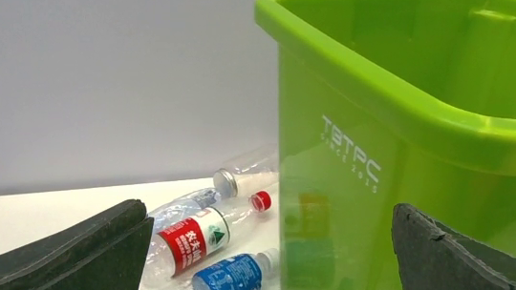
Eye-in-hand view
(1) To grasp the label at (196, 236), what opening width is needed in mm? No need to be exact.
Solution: 59 mm
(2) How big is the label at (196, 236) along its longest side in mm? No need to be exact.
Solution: 86 mm
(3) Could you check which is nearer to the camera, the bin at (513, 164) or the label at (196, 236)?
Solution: the bin
